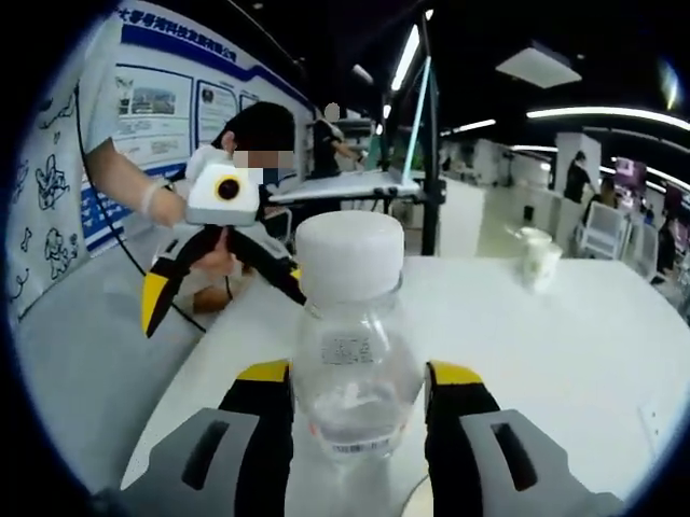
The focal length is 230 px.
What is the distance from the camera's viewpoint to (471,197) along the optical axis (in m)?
1.606

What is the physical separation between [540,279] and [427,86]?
440 millimetres

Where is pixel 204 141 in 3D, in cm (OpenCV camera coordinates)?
(-131.2, -105.4, 145.3)

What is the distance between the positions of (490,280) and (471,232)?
1.579 metres

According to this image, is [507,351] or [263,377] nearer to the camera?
[263,377]

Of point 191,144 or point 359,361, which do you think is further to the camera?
point 191,144

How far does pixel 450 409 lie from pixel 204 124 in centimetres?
229.4

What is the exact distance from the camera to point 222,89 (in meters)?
1.487

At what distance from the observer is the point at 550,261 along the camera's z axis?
0.287 meters

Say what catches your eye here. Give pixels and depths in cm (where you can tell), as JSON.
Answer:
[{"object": "clear water bottle", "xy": [356, 372]}, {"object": "paper cup", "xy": [539, 261], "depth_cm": 30.0}]

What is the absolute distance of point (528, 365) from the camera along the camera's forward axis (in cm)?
18.7

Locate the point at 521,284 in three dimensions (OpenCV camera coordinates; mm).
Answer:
(307, 41, 342)

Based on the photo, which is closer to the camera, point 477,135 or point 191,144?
point 191,144

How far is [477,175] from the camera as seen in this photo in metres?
4.049

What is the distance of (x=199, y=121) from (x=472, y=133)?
15.584 feet

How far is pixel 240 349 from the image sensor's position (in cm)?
23.6

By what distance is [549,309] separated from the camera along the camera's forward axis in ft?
0.876

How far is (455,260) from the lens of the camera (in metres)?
0.444
